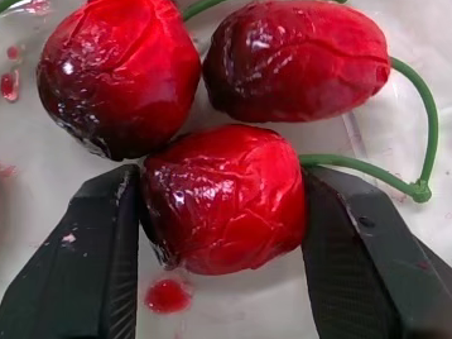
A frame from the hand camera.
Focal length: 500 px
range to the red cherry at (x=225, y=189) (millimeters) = 81
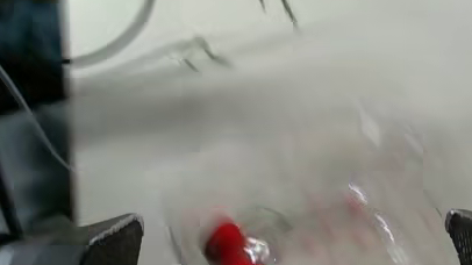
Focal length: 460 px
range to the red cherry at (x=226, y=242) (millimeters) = 302
